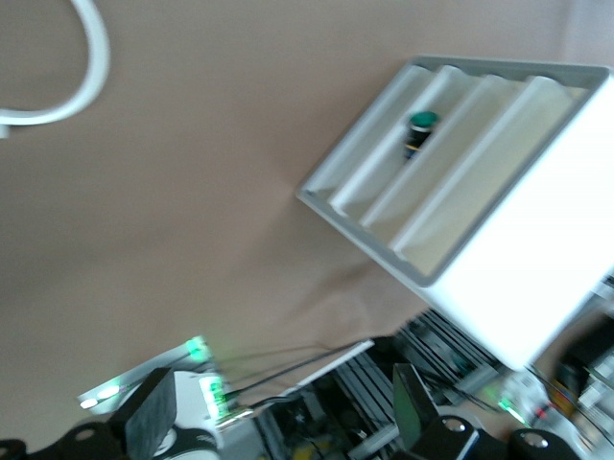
(1) Please tell me whether pixel (597,87) or the button at (421,130) is farther from the camera.
Solution: The button at (421,130)
(2) Between pixel (576,245) and pixel (400,320), how much farther out is the latter?
Solution: 446 mm
(3) Please report the distance between the lens and pixel (371,20).
Solution: 512 mm
(4) Checking: how far is pixel (340,147) from my camera right now?
Solution: 565 mm
(5) Guess how far pixel (269,172) is from the lens.
Solution: 544 mm
(6) What is the distance between the camera and pixel (396,163)?
Solution: 528 mm
